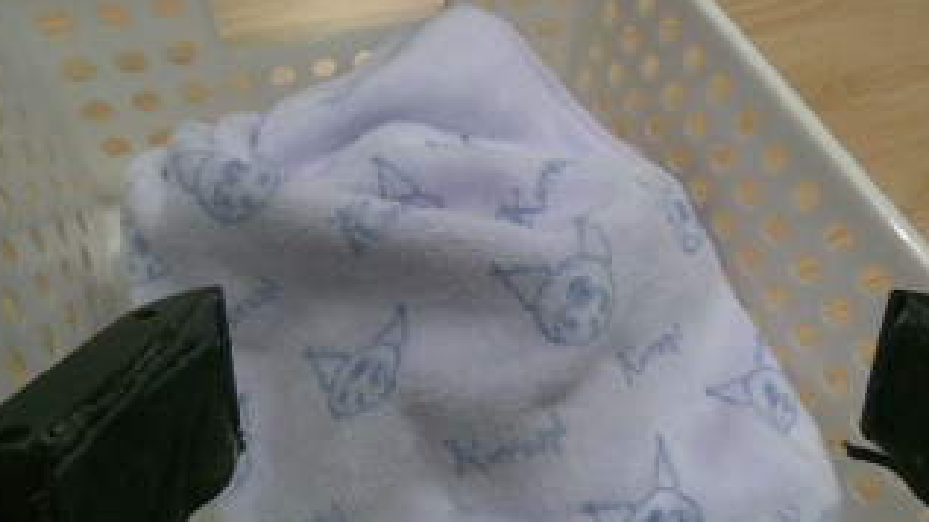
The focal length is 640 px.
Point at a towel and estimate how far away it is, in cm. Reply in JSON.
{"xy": [531, 479], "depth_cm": 13.3}
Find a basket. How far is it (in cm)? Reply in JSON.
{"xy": [83, 57], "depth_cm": 18.7}
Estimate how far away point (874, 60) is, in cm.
33.4
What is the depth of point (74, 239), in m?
0.188
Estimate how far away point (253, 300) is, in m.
0.152
